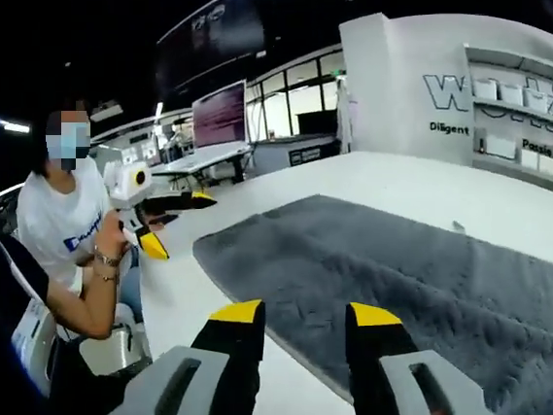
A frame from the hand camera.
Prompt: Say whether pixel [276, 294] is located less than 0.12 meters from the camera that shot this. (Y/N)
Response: N

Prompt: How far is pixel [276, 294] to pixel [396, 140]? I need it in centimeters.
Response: Pixel [276, 294] and pixel [396, 140] are 268.6 centimeters apart.

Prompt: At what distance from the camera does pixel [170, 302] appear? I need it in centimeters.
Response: Pixel [170, 302] has a depth from the camera of 23.1 centimeters.

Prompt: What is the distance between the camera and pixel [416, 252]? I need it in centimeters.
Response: The depth of pixel [416, 252] is 23.9 centimeters.

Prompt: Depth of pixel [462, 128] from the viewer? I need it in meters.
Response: From where the picture was taken, pixel [462, 128] is about 1.524 meters away.

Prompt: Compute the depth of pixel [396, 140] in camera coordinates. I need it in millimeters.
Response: In camera coordinates, pixel [396, 140] has a depth of 2217 millimeters.

